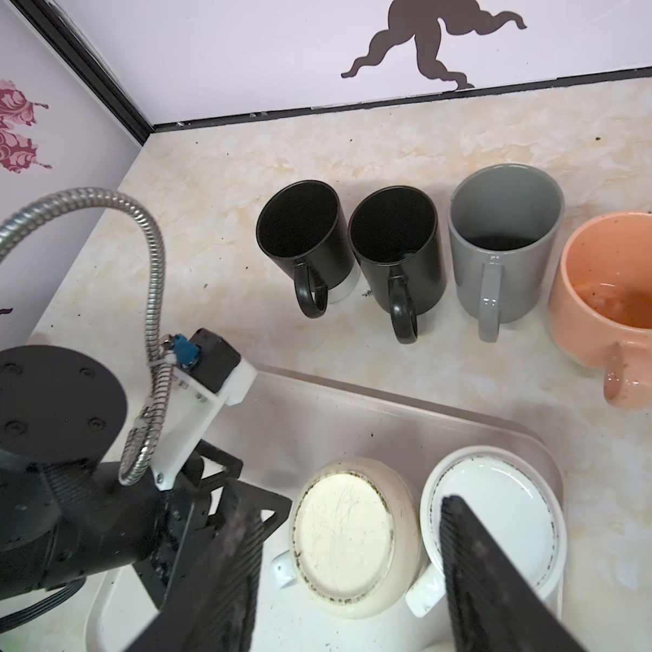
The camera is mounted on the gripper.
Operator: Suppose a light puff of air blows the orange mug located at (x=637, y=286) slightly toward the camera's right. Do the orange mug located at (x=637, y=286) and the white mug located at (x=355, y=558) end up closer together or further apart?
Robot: further apart
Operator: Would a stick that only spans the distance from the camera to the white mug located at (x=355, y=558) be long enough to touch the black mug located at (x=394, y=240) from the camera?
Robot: no
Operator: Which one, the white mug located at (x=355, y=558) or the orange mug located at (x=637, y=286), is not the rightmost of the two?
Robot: the white mug
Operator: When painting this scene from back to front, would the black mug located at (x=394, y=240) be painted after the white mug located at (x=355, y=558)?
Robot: no
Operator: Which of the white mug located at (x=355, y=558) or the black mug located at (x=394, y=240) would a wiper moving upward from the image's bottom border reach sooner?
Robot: the white mug
